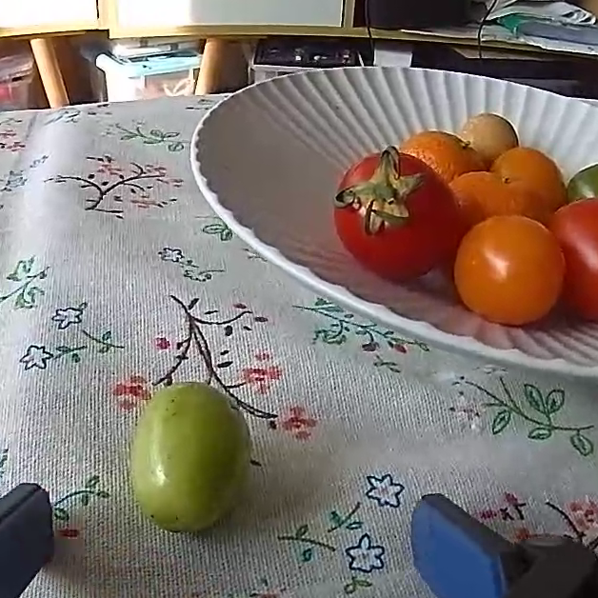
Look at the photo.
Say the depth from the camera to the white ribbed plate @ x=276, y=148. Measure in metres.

About 0.242 metres.

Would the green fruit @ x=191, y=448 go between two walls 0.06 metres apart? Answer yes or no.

Yes.

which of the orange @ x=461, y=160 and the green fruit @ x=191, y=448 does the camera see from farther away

The orange.

